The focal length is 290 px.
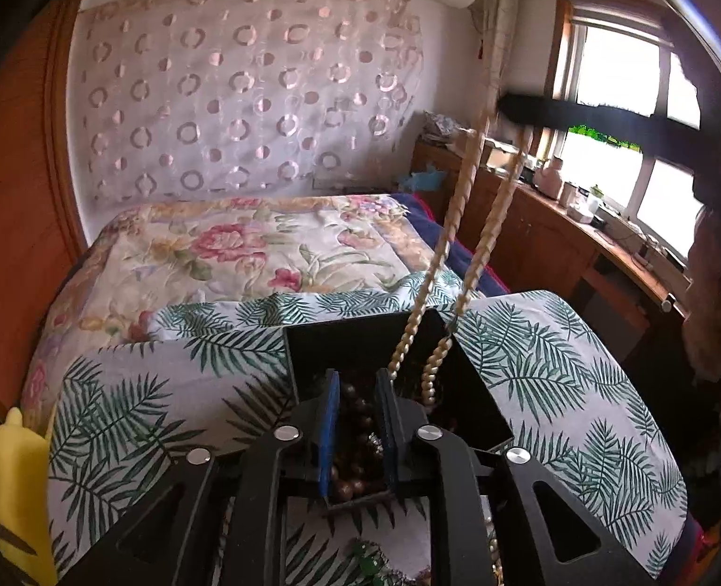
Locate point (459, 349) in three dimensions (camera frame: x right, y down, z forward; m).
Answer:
(0.076, 0.043, 0.210)

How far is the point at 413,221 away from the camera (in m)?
1.22

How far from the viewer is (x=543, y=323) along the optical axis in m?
0.34

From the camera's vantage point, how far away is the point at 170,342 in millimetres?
232

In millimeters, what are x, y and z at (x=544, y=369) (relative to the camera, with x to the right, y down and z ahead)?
(213, 86, 276)

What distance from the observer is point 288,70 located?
1344mm

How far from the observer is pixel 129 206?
141.4 cm

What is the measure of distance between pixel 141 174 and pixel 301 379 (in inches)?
77.10

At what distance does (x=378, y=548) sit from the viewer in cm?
13.3

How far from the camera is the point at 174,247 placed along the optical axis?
817mm

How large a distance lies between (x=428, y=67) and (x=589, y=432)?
7.456 feet

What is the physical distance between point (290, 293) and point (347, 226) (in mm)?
488

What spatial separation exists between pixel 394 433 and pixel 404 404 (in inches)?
0.61

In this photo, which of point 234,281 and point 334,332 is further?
point 234,281

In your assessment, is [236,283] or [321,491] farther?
[236,283]

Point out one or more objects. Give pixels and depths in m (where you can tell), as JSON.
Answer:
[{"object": "pale bead strand", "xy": [452, 230]}, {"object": "black box", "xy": [311, 352], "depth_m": 0.210}]

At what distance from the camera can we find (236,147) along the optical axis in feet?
5.07

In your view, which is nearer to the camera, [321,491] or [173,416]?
[321,491]
